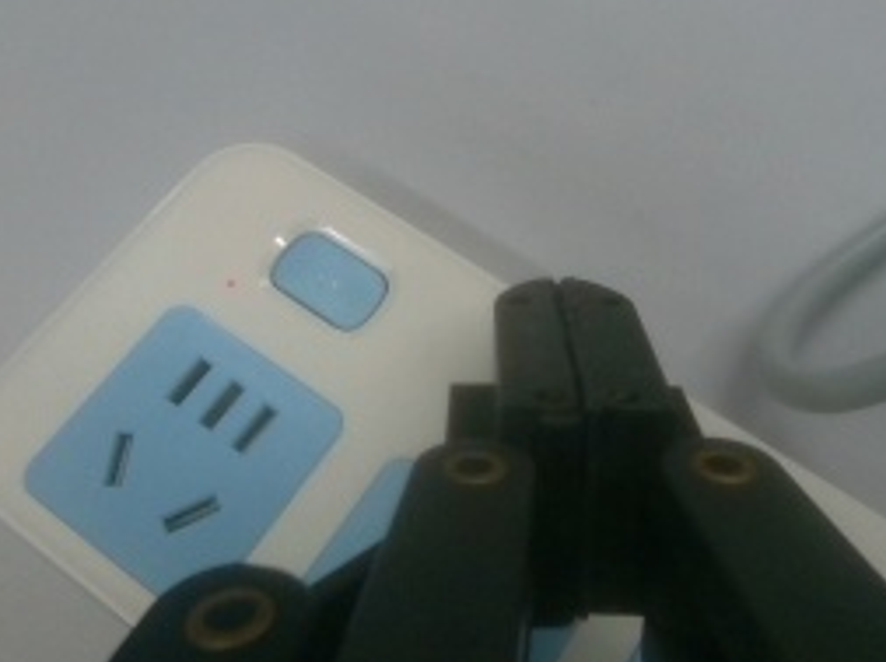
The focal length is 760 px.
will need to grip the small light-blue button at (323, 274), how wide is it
roughly 1 centimetre
